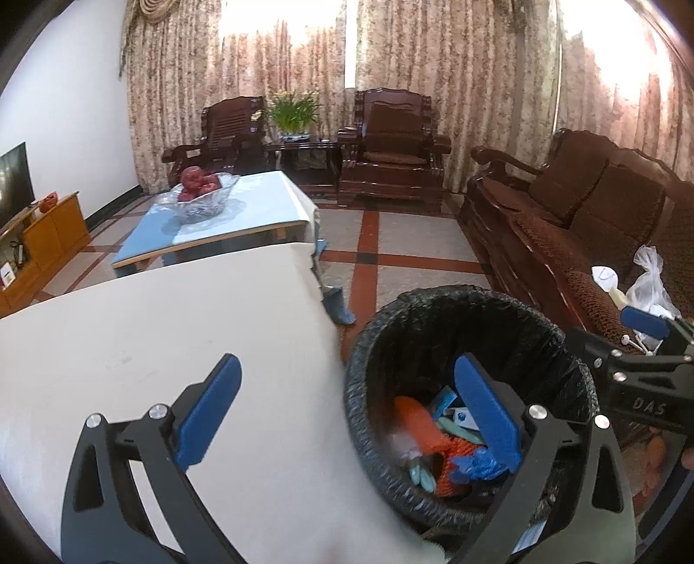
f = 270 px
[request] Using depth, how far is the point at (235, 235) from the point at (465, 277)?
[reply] 1.15 meters
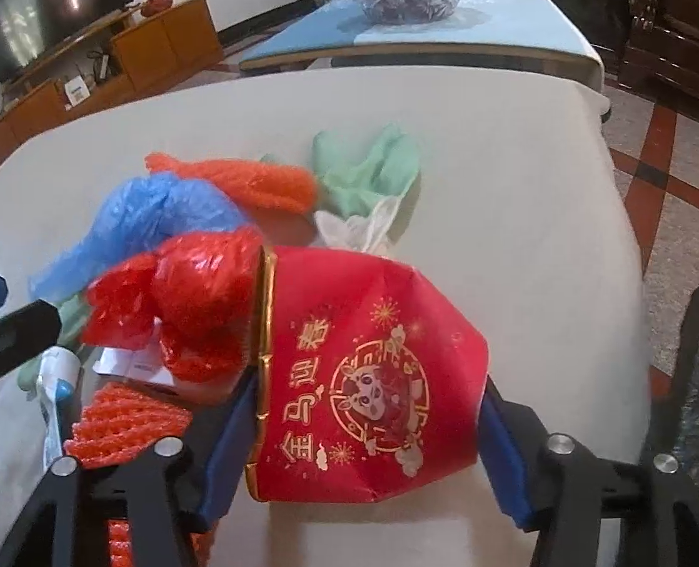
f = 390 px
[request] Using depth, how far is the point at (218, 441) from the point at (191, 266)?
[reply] 0.07 meters
